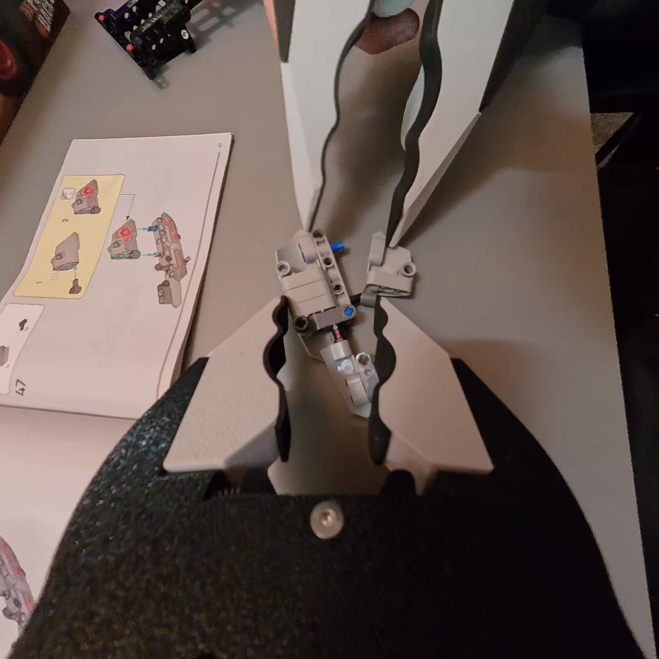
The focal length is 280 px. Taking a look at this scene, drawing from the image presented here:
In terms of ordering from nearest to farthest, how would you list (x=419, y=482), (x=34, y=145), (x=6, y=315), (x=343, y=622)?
(x=343, y=622)
(x=419, y=482)
(x=6, y=315)
(x=34, y=145)

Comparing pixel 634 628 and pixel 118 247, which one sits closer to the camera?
pixel 634 628

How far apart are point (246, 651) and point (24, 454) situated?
0.521ft

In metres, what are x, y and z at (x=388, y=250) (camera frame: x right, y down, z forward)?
(0.033, -0.044, 0.154)

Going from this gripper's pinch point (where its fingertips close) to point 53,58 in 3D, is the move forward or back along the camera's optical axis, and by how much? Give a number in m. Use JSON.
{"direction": "forward", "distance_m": 0.088}

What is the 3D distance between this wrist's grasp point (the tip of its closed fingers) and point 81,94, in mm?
277

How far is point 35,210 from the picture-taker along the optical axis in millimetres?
196

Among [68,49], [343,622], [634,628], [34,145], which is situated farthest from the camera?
[68,49]

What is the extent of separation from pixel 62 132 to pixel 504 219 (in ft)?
1.072

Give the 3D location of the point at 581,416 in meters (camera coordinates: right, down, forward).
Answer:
(0.118, 0.041, 0.130)

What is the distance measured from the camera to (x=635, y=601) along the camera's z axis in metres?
0.110

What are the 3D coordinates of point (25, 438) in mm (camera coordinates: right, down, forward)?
(-146, 52, 133)

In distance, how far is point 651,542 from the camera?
0.422 ft

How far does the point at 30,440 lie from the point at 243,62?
284 millimetres

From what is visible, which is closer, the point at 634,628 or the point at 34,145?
the point at 634,628

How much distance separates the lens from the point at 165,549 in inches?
1.81

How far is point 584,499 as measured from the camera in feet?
0.397

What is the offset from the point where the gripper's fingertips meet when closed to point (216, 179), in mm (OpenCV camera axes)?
(-76, -87, 34)

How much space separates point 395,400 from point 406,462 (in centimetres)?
1.6

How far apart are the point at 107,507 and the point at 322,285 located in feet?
0.358

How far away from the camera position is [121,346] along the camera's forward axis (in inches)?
6.22

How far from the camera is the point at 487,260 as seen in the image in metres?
0.154

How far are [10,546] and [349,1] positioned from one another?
25.6 centimetres

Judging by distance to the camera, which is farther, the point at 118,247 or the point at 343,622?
the point at 118,247

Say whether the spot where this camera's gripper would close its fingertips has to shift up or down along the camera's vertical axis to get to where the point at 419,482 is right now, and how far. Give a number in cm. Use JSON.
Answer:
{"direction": "down", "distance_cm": 5.1}

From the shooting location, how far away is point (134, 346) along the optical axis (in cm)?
15.7

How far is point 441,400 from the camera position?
0.079m
